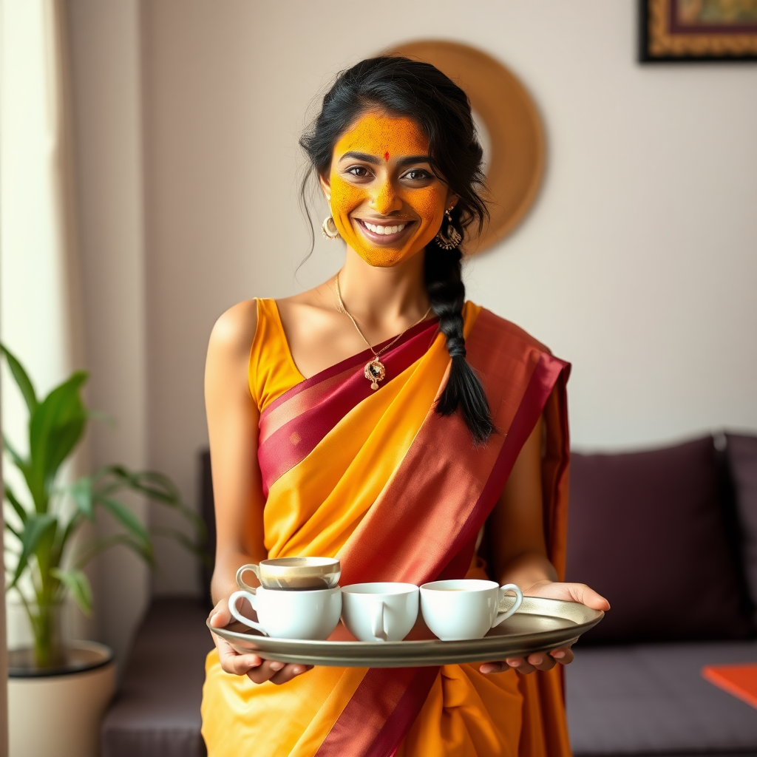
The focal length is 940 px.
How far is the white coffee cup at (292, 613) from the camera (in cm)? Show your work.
Edge pixels: (229, 610), (341, 611)
Actual size ≈ 11.8 cm
Size in pixels = √((341 - 229)² + (611 - 610)²) = 112 px
Depth = focal length × actual size / size in pixels = 940 × 11.8 / 112 = 99.0 cm
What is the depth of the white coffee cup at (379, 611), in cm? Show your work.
Edge pixels: (341, 611), (418, 611)
Actual size ≈ 8.2 cm
Size in pixels = 418 - 341 = 77 px
Depth = focal length × actual size / size in pixels = 940 × 8.2 / 77 = 100.1 cm
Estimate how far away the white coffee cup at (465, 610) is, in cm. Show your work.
Edge pixels: (420, 606), (522, 602)
Actual size ≈ 11.1 cm
Size in pixels = √((522 - 420)² + (606 - 602)²) = 102 px
Depth = focal length × actual size / size in pixels = 940 × 11.1 / 102 = 102.3 cm
